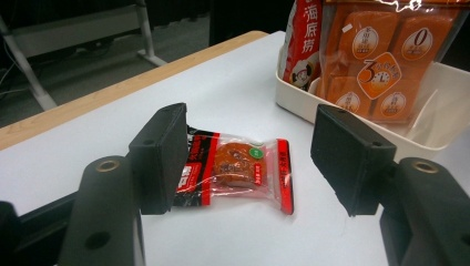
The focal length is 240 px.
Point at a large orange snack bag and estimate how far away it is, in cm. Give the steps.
Location: (381, 61)
Edge pixels: (320, 51), (430, 62)
Apparent span = √((430 − 320)² + (62 − 51)²) = 111 px
True span ≈ 13.8 cm
Depth = focal length × true span / apparent span = 240 × 13.8 / 111 = 29.8 cm
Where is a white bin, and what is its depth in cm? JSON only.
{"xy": [438, 116], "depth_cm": 34.0}
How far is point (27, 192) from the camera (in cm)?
24.6
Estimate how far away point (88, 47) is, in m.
1.88
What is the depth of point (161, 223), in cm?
23.0
